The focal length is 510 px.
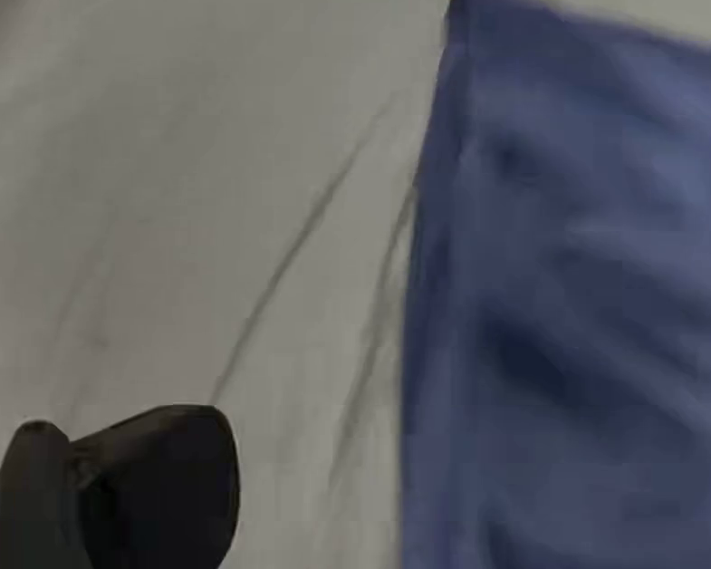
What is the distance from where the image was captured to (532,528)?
18.0cm

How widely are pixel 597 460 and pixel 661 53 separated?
8.78 inches

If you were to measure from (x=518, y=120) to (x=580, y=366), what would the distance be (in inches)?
4.70

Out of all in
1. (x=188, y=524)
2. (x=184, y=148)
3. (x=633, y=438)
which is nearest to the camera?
(x=188, y=524)

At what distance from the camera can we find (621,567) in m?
0.172

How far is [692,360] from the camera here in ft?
0.620

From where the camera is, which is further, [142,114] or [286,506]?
[142,114]

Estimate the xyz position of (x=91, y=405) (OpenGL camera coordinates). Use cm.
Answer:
(-11.7, -5.6, -21.0)

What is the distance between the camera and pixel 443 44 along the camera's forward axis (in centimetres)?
25.4

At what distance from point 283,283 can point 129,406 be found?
0.280ft

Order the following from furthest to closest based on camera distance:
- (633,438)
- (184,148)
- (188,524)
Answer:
(184,148)
(633,438)
(188,524)

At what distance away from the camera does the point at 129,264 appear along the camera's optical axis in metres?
0.227

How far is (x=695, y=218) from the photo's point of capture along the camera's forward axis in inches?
8.15

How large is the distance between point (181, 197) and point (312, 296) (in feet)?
0.261

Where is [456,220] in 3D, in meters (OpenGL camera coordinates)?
(0.043, 0.027, -0.218)

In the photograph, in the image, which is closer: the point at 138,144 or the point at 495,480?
the point at 495,480

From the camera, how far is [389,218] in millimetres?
225

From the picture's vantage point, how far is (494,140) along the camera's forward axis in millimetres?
227

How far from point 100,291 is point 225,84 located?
0.120 metres

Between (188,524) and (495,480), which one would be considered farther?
(495,480)

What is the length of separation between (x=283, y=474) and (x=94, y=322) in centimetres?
10.5

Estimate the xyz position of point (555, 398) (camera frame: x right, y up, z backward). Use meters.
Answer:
(0.077, -0.048, -0.195)

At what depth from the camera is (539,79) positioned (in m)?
0.237
